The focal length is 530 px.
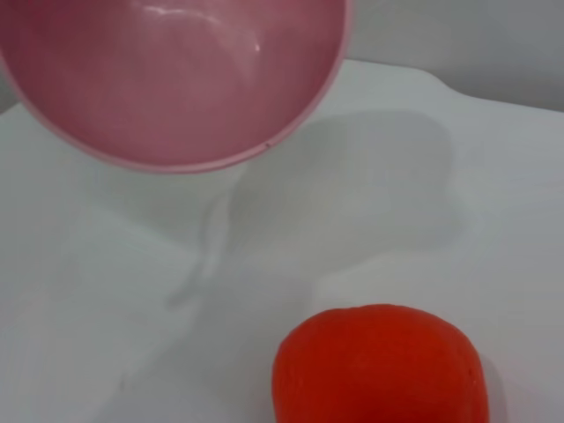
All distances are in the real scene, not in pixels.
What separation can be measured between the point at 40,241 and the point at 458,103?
1.049 feet

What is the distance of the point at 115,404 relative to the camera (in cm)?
27.7

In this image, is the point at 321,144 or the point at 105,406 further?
the point at 321,144

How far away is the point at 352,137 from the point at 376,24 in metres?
0.104

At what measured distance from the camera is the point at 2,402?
294 millimetres

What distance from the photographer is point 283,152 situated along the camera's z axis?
0.400 meters

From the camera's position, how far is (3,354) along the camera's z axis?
318 millimetres

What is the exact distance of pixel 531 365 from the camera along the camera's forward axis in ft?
0.798

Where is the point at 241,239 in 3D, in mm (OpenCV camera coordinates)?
(-30, 17, 342)

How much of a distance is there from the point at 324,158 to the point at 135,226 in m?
0.143

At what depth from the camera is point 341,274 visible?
30.4 cm

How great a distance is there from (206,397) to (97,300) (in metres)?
0.108

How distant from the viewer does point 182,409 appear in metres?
0.266

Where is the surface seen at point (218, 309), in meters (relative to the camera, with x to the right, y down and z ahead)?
(-0.039, 0.056, 0.306)

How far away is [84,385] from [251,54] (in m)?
0.195

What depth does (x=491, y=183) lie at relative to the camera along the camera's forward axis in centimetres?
32.9

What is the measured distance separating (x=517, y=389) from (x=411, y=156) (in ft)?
0.566

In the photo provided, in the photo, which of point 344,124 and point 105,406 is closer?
point 105,406

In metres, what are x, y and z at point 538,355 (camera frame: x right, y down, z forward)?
(0.114, 0.065, 0.246)

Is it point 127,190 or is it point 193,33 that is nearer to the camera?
point 193,33

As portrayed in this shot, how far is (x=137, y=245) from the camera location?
14.20 inches
